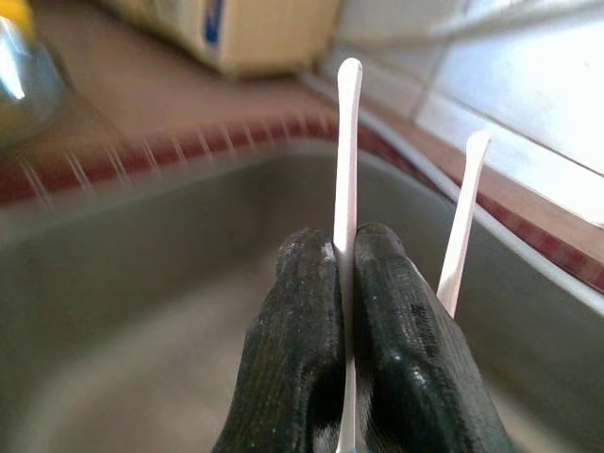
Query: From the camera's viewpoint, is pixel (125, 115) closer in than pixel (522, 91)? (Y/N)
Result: Y
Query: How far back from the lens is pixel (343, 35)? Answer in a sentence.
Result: The depth is 384 millimetres.
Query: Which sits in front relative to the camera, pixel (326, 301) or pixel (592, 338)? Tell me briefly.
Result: Pixel (326, 301), by the look of it.
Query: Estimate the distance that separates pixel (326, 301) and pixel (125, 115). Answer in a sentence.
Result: The distance is about 214 millimetres.
